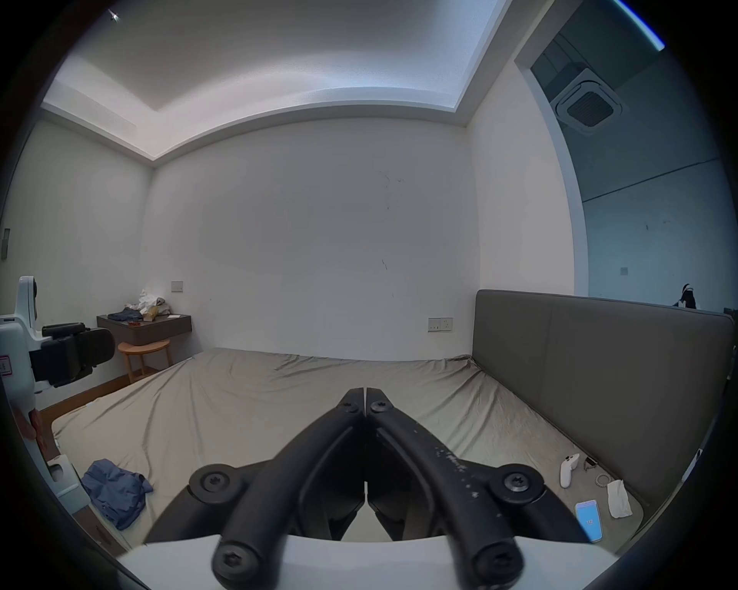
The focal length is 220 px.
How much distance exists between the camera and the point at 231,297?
1.44 m

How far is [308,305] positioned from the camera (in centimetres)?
143.4

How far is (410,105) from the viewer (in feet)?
3.94

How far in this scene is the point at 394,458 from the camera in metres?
0.06

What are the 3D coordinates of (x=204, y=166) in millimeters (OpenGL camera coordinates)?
(-1488, 1162, -1369)

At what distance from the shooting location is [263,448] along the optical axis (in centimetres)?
53.7

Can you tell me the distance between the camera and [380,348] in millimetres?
1442

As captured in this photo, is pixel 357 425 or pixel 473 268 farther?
pixel 473 268

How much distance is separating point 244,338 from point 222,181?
130.2cm

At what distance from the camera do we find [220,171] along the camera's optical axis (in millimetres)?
1377

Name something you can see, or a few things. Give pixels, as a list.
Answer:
- phone (590,520)
- blue shirt (117,494)
- headboard (599,378)

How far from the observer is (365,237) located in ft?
4.62

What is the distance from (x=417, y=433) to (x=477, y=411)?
0.94 metres

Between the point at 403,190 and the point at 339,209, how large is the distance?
0.46 m

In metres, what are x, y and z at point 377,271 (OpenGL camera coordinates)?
(0.053, 0.156, -1.418)

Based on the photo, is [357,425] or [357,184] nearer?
[357,425]

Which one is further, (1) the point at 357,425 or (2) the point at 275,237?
(2) the point at 275,237

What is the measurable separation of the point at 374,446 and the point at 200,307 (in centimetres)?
195.1
